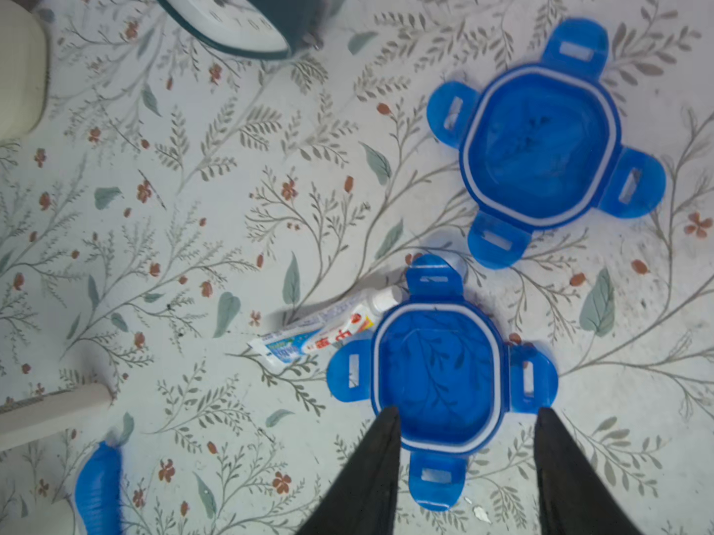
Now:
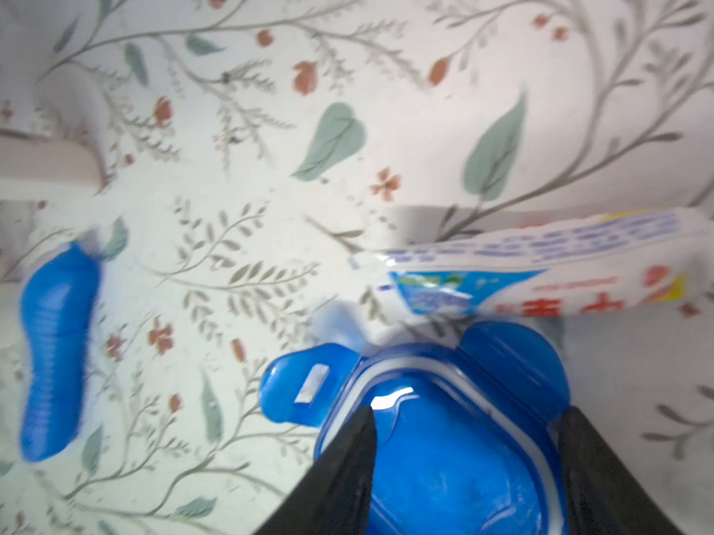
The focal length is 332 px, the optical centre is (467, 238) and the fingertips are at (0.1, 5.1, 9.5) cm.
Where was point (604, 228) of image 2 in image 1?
[344, 302]
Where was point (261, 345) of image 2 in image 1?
[222, 436]
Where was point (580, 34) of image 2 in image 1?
[304, 224]
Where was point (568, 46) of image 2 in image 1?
[301, 230]
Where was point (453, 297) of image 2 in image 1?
[291, 348]
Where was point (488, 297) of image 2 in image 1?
[303, 344]
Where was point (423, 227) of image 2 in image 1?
[276, 325]
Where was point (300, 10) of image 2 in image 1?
[195, 260]
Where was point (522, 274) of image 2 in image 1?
[316, 330]
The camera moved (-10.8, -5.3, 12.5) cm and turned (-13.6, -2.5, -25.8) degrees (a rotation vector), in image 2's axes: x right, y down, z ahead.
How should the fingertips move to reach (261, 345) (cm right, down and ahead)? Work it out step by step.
Match in image 1: (222, 436)
Lens distortion: small, but non-square pixels can throw off triangulation
Depth by eye ≈ 13.5 cm
Right of the camera ≈ -8.4 cm
Down from the camera ≈ 4.1 cm
From the fingertips = (right, down, depth) - fingertips = (-8.4, 4.1, 13.5) - (0.1, 5.1, 9.5) = (-8.5, -1.0, 4.0) cm
Between the fingers? no
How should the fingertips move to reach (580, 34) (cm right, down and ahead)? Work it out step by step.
Match in image 1: (304, 224)
Lens distortion: small
Corrected for the turn = (304, 224) rotated by (13.6, 2.5, 25.8) degrees = (353, 75)
Disparity in x = 353 - 580 = -227 px
Pixels from centre = 353 - 467 = -114 px
Depth = (focal length × move right - pixels from centre × move ahead) / disparity = (332 × (-10.8) - (-114) × 12.5) / (-227) = (-3585.6 - (-1425)) / (-227) = -2160.6 / (-227) = 9.5 cm
Right of the camera ≈ 3.3 cm
Down from the camera ≈ -5.5 cm
From the fingertips = (right, down, depth) - fingertips = (3.3, -5.5, 9.5) - (0.1, 5.1, 9.5) = (3.2, -10.6, 0.0) cm
Between the fingers? no
